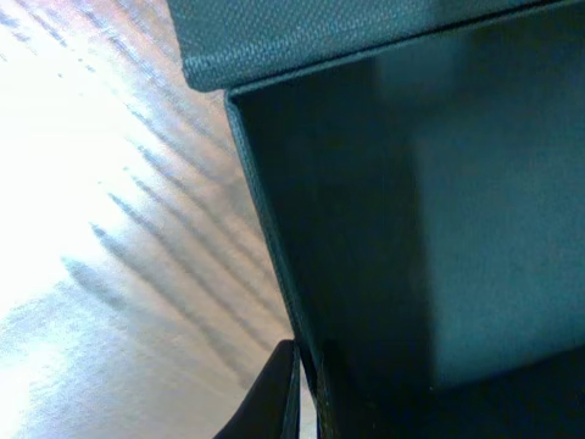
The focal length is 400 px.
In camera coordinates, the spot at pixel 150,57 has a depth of 13.5 cm.
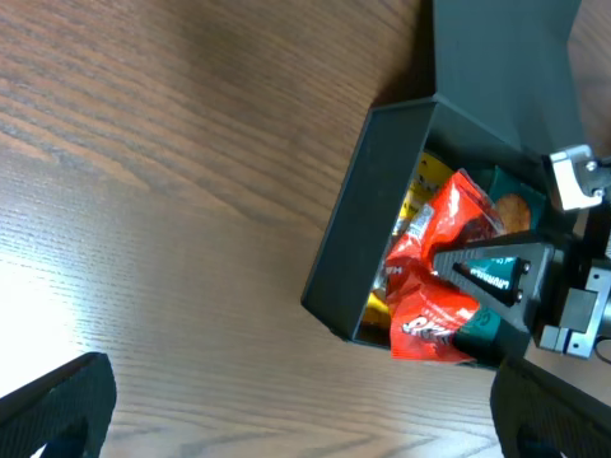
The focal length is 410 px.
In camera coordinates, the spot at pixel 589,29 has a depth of 45.6 cm.
